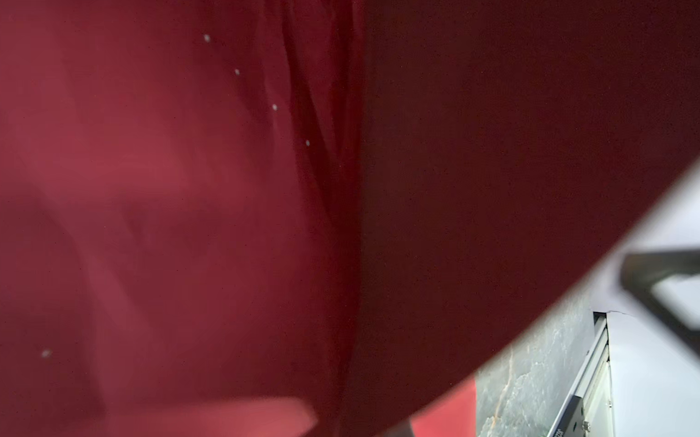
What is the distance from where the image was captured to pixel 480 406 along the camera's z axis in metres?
0.219

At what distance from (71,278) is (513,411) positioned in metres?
0.309

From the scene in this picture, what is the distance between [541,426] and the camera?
0.295m

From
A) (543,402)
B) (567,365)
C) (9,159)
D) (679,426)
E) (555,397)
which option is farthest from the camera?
(679,426)

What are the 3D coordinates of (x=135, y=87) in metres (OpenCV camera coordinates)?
(-0.050, -0.029, 0.078)

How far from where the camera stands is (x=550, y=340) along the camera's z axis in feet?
1.053

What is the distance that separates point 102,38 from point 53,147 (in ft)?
0.084

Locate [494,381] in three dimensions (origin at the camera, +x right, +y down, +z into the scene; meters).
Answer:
(0.116, 0.122, 0.234)

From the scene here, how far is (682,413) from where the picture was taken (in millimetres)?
460

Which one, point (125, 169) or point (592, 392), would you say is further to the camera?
point (592, 392)

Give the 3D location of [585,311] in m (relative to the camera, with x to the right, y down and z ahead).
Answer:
(0.347, 0.128, 0.424)

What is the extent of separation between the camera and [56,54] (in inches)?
2.78

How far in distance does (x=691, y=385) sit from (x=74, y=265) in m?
0.754

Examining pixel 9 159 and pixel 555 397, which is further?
pixel 555 397

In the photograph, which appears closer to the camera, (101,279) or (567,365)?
(101,279)

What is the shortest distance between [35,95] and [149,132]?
19 millimetres

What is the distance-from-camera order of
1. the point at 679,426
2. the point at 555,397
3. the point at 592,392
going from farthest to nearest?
1. the point at 679,426
2. the point at 592,392
3. the point at 555,397

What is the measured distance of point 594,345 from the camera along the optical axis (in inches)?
17.81

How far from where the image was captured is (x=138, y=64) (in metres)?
0.079

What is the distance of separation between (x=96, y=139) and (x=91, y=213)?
0.016m

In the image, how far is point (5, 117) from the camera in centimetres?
6.6

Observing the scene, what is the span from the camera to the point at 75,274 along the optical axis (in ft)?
0.241
